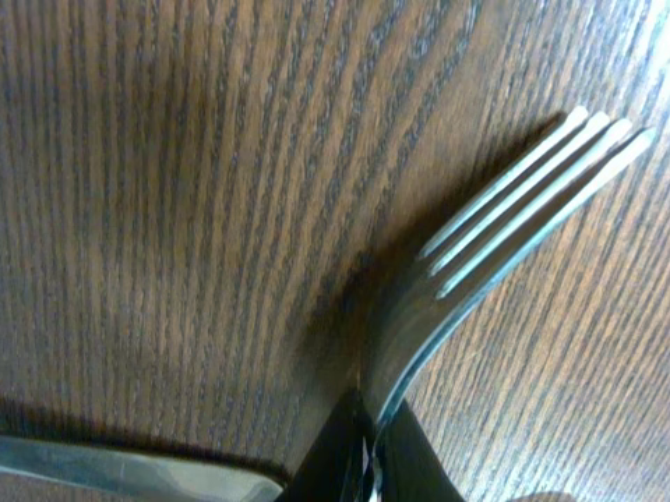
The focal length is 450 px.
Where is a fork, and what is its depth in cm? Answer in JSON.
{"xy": [561, 172], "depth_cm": 7.7}
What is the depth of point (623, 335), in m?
0.087
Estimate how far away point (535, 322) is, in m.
0.088
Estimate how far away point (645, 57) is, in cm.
7.0
